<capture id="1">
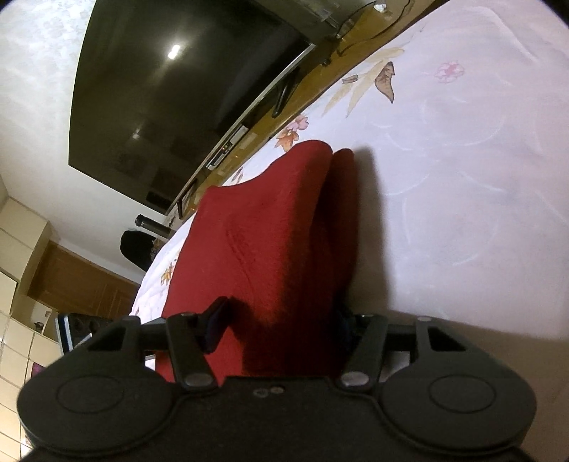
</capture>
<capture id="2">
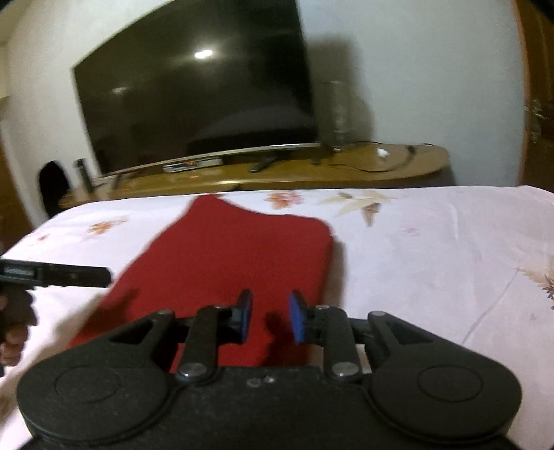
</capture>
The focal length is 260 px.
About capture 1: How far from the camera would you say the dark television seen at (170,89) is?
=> 73.7 cm or so.
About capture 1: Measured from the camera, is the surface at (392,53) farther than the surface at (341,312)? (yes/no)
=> yes
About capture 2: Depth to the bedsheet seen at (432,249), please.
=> Close to 26.9 cm.
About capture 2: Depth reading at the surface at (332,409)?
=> Approximately 4.4 cm.
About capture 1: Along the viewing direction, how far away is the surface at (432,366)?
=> Depth: 5.7 cm.
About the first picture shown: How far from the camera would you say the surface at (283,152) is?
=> 31.0 cm or so.
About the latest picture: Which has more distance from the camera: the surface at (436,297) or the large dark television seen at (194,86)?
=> I think the large dark television seen at (194,86).
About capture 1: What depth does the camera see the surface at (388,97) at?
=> I'd say 18.5 cm.
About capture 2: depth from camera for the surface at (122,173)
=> Somewhere near 116.1 cm.
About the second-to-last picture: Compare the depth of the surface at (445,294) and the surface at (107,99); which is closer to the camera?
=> The surface at (445,294) is the nearer one.
